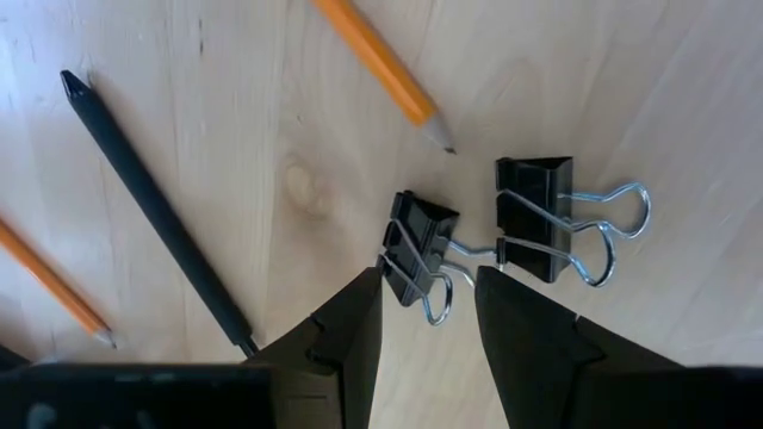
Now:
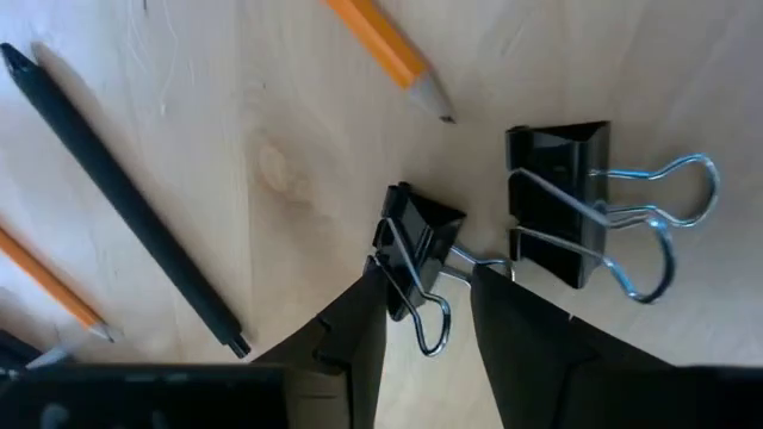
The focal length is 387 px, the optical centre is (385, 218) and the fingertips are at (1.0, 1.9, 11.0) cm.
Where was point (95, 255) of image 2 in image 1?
[108, 261]
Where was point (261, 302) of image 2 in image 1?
[273, 305]
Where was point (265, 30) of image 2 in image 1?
[304, 74]
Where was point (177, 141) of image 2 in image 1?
[212, 158]
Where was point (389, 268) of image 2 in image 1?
[397, 262]
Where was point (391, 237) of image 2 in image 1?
[399, 235]
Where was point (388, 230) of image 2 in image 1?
[395, 229]
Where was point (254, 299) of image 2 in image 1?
[267, 301]
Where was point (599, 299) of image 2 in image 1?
[567, 291]
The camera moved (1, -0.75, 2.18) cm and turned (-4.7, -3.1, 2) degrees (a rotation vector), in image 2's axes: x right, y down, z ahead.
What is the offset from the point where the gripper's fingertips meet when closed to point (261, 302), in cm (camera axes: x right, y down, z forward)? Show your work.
Match in image 1: (273, 305)
Lens distortion: small
Corrected for the turn = (273, 305) rotated by (4.7, 3.1, -2) degrees = (299, 275)
Parallax in x = 299 - 261 = 38 px
Pixels from centre = 299 - 385 = -86 px
Depth = (focal length * move right - pixels from centre * move ahead) / parallax = (387 * 1 - (-86) * 2.18) / 38 = (387 - (-187.48)) / 38 = 574.48 / 38 = 15.1 cm
Right of the camera = (x - centre x) * depth / focal length = (261 - 385) * 15.1 / 387 = -4.8 cm
Down from the camera = (y - centre y) * depth / focal length = (302 - 218) * 15.1 / 387 = 3.3 cm
From the fingertips = (right, down, depth) - fingertips = (-4.8, 3.3, 15.1) - (1.0, 1.9, 11.0) = (-5.8, 1.4, 4.1) cm
Between the fingers? no
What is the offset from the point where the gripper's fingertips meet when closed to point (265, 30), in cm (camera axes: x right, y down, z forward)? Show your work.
Match in image 1: (304, 74)
Lens distortion: small
Corrected for the turn = (304, 74) rotated by (4.7, 3.1, -2) degrees = (318, 41)
Parallax in x = 318 - 265 = 53 px
Pixels from centre = 318 - 385 = -67 px
Depth = (focal length * move right - pixels from centre * move ahead) / parallax = (387 * 1 - (-67) * 2.18) / 53 = (387 - (-146.06)) / 53 = 533.06 / 53 = 10.1 cm
Right of the camera = (x - centre x) * depth / focal length = (265 - 385) * 10.1 / 387 = -3.1 cm
Down from the camera = (y - centre y) * depth / focal length = (30 - 218) * 10.1 / 387 = -4.9 cm
From the fingertips = (right, down, depth) - fingertips = (-3.1, -4.9, 10.1) - (1.0, 1.9, 11.0) = (-4.1, -6.8, -0.9) cm
Between the fingers? no
